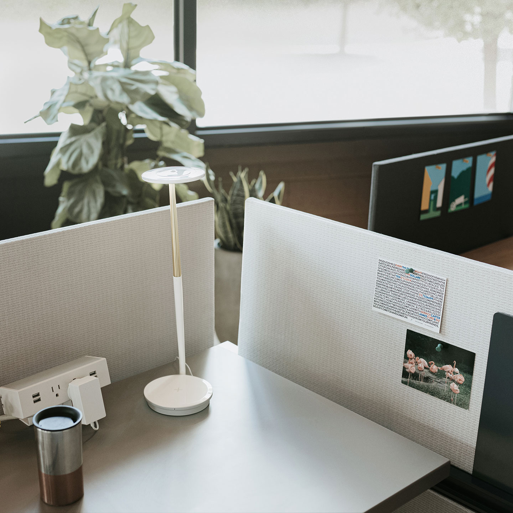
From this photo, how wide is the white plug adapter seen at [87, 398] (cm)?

About 5.2 centimeters across.

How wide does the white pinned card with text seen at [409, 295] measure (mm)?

About 128 millimeters across.

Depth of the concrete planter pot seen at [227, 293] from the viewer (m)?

Approximately 2.735 meters.

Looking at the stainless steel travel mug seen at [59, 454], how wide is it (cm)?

About 6.7 centimeters, judging by the image.

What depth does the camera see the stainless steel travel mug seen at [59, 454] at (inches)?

Approximately 52.2 inches.

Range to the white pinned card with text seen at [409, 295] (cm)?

About 151.5 centimeters.

